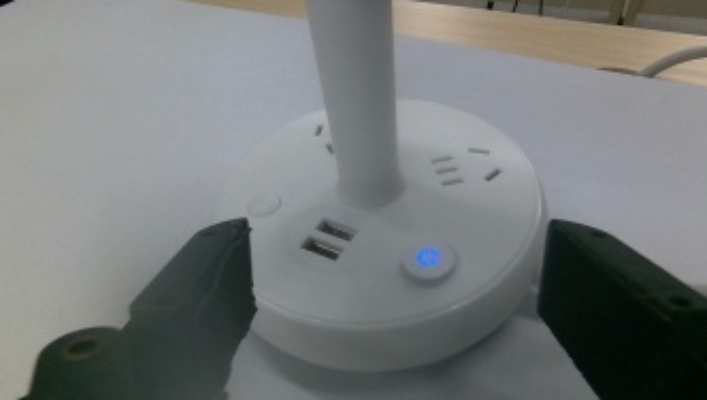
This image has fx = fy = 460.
Q: Estimate depth: the spot at column 392, row 107.
A: ~13.6 cm
Q: Is there a blue-lit button in view? Yes or no?
A: yes
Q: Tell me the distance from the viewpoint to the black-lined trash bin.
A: not in view
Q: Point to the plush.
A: not in the image
Q: what's the real distance the spot at column 682, row 103 to the spot at column 235, row 315
A: ~23.6 cm
